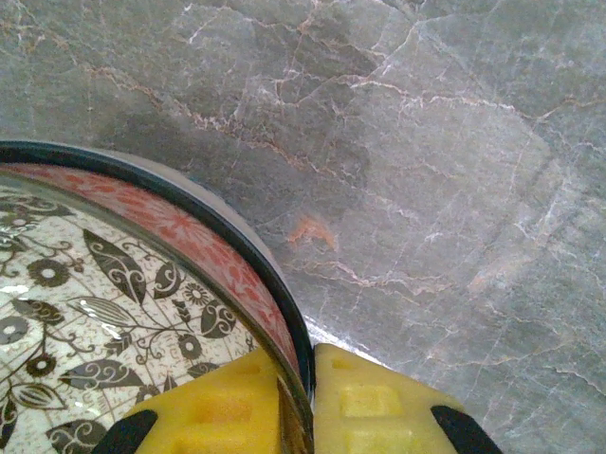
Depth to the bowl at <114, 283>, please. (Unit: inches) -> 4.8
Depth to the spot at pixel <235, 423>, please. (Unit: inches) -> 2.4
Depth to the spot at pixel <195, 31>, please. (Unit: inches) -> 4.4
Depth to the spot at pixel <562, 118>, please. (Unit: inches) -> 4.9
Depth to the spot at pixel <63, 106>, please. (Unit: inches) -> 4.8
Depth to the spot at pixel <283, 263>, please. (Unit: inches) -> 5.7
